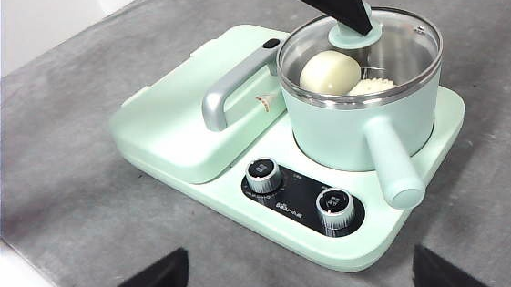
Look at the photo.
1. If the photo were flipped upside down, which of the steamer @ (360, 127) or the smooth bun @ (330, 72) would end up nearer the top edge?
the steamer
2. Would the steamer @ (360, 127) mostly fit inside a crop of the image's left half?
no
3. With y growing downward, would a filter keeping objects whose y is smaller than the y of the steamer @ (360, 127) keep the smooth bun @ (330, 72)?
yes
